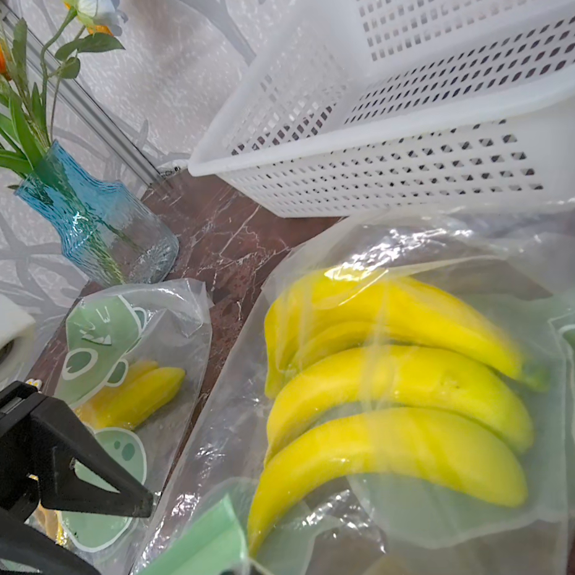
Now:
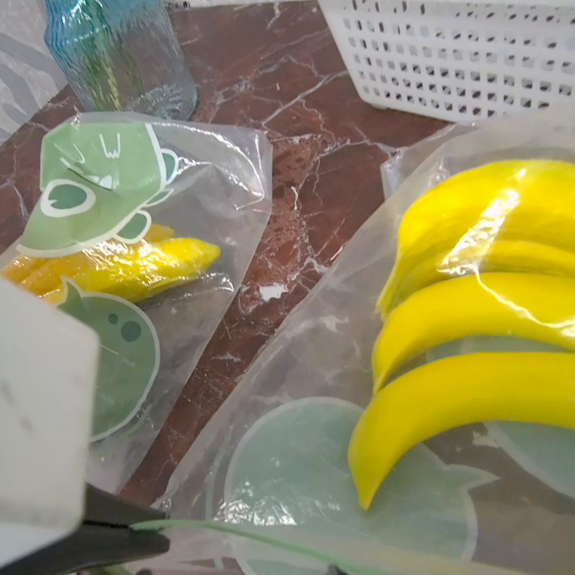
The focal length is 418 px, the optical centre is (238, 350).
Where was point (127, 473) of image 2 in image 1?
[127, 568]
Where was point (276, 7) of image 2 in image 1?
hidden
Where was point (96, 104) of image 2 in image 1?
[104, 279]
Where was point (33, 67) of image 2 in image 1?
hidden
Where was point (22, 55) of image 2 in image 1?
hidden
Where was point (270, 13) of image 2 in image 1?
hidden
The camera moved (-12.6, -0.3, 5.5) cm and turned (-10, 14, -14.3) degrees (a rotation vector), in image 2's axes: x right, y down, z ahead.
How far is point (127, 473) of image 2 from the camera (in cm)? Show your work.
Same point in image 1: (127, 568)
Lens distortion: small, but non-square pixels can throw off triangulation
Depth by eye ≈ 26.0 cm
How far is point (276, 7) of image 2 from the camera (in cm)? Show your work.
Same point in image 1: hidden, so can't triangulate
Depth by eye ≈ 53.2 cm
